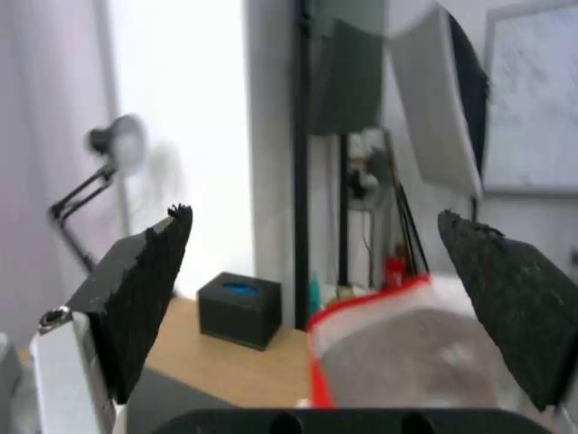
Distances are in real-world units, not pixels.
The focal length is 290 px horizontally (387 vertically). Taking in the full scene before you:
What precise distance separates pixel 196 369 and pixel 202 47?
0.624 metres

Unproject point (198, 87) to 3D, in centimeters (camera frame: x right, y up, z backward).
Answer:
(-26.2, 27.5, -83.0)

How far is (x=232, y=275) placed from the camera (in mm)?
874

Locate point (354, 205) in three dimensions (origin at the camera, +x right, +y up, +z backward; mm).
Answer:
(394, 57, -1841)

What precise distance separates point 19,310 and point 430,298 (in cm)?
140.1

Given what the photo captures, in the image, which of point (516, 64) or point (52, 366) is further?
point (516, 64)

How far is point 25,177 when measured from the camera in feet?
3.630

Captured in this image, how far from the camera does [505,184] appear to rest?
234.6 centimetres

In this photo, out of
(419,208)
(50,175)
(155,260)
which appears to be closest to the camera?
(155,260)

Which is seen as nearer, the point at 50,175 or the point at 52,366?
the point at 52,366

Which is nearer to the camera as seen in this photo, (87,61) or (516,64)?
(87,61)

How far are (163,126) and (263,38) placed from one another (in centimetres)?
37.6

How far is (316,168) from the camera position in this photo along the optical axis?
3.870 ft

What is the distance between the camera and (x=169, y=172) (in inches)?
37.20

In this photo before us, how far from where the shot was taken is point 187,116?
86.9 cm

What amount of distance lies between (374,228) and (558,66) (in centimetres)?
158.4

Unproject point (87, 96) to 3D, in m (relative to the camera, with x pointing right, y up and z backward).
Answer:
(-0.704, 0.313, -1.011)

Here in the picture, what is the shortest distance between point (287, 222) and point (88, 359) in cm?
94.4

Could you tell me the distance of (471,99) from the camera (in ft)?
4.501

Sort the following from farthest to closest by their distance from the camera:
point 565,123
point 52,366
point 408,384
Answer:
point 565,123 > point 408,384 > point 52,366

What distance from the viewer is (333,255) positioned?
1.372 meters

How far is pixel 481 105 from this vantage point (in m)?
1.429

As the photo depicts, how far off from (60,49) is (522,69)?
275.8 cm
